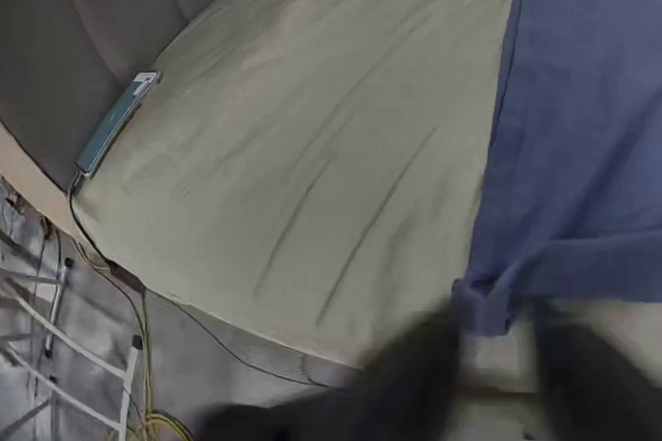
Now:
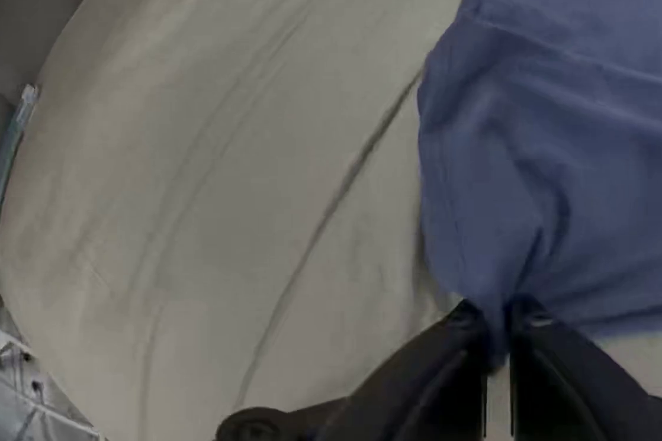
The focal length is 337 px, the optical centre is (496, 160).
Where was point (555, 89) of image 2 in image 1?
[568, 69]
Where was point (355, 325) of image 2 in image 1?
[468, 176]
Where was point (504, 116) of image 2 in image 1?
[542, 81]
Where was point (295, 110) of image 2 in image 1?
[422, 81]
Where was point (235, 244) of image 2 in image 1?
[388, 144]
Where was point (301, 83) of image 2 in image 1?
[422, 69]
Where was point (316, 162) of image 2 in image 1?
[439, 103]
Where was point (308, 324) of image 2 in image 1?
[438, 178]
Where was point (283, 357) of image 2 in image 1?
[420, 198]
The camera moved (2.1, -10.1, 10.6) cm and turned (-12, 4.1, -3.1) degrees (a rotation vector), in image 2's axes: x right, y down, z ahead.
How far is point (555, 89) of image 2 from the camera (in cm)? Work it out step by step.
Same point in image 1: (568, 69)
Lens distortion: small
Without the rotation = (568, 69) rotated by (12, -4.1, 3.1) degrees = (555, -7)
Disparity in y = -7 − 89 = -96 px
Pixels from centre = -7 − 160 = -167 px
Depth = (focal length × move down − pixels from centre × move ahead) / disparity = (337 × (-10.1) − (-167) × 10.6) / (-96) = (-3403.7 − (-1770.2)) / (-96) = -1633.5 / (-96) = 17.0 cm
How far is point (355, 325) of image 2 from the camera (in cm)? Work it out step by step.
Same point in image 1: (468, 176)
Lens distortion: too large to triangulate
Estimated depth ≈ 11.3 cm
